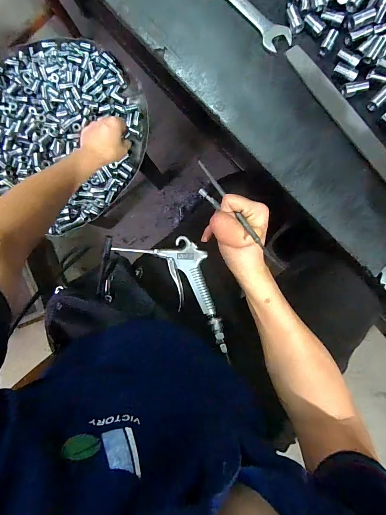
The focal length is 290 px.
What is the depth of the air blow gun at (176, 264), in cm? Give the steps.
Edge pixels: (110, 249), (230, 361)
Actual size ≈ 25.2 cm
Size in the image = sqrt((230 - 110)^2 + (361 - 249)^2) = 164 px
Distance = focal length * actual size / size in the image = 290 * 25.2 / 164 = 44.6 cm
